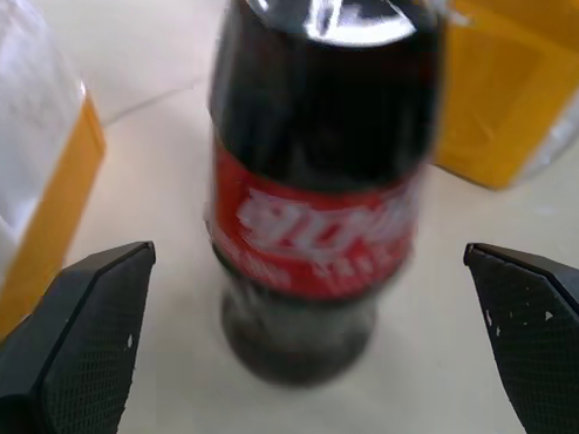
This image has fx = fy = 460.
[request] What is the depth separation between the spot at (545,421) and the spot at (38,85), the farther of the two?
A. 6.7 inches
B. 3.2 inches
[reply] B
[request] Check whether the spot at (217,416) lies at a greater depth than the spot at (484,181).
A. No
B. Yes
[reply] A
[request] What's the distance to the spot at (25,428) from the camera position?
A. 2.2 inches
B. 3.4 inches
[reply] A
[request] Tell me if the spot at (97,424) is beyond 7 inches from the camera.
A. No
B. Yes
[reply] A
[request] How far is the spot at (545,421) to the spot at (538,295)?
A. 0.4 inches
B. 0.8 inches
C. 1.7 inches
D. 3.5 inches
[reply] B
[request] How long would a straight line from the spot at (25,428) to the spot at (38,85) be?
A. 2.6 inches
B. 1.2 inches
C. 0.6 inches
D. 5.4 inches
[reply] D
